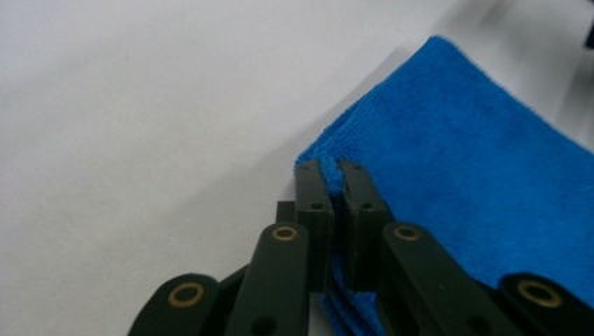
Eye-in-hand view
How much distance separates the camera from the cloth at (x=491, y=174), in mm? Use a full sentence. The cloth at (x=491, y=174) is at a depth of 144 mm.
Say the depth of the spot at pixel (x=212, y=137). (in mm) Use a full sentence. Looking through the camera, the spot at pixel (x=212, y=137) is about 128 mm away.
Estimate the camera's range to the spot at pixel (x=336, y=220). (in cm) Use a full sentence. The depth of the spot at pixel (x=336, y=220) is 9.1 cm.
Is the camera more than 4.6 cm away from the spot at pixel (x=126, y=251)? yes
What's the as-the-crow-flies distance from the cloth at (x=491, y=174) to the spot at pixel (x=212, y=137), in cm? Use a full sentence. In the real scene, the cloth at (x=491, y=174) and the spot at pixel (x=212, y=137) are separated by 13.0 cm, point to point.
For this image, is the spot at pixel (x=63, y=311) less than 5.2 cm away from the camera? no
